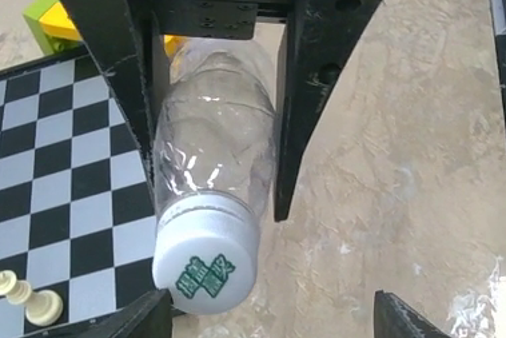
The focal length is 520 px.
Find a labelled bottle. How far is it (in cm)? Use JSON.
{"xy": [215, 148], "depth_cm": 17.1}
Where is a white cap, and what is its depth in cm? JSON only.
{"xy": [206, 249], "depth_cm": 14.1}
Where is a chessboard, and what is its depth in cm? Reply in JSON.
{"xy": [43, 199], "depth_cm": 43.0}
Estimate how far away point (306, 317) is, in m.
0.363
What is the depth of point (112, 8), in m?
0.152
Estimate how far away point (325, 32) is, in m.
0.162
